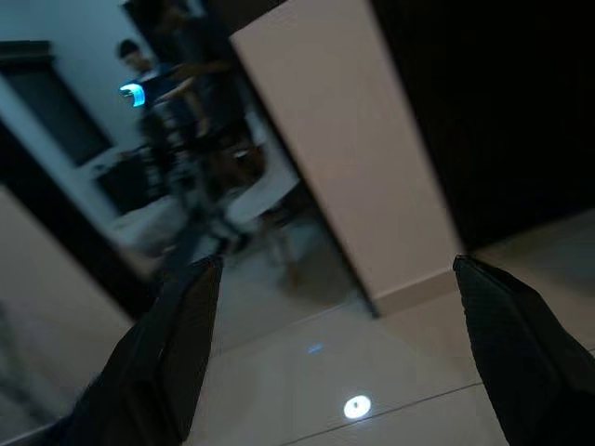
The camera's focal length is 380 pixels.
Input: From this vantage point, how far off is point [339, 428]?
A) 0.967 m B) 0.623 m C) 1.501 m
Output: A
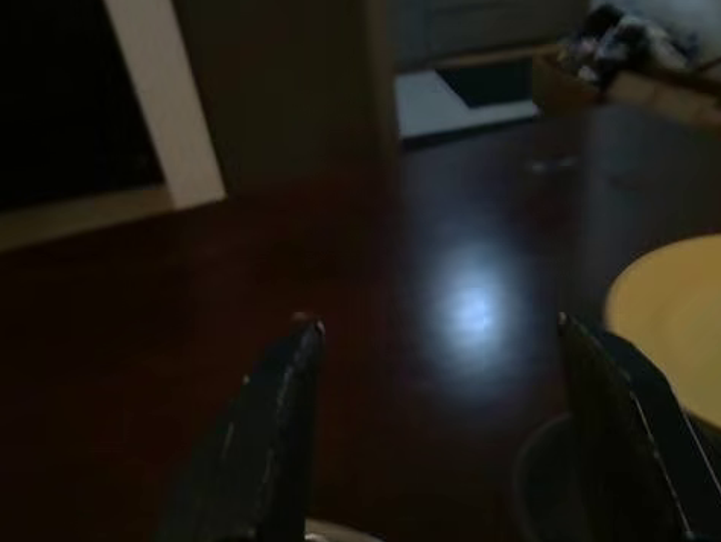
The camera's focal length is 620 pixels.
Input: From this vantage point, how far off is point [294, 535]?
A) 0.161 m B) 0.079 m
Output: B
